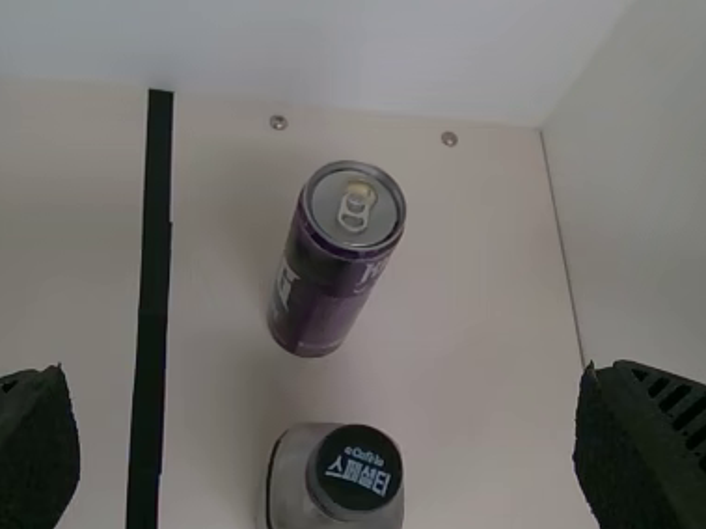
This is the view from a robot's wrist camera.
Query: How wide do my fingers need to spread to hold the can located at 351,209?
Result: 5.2 cm
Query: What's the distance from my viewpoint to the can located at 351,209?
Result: 37.5 cm
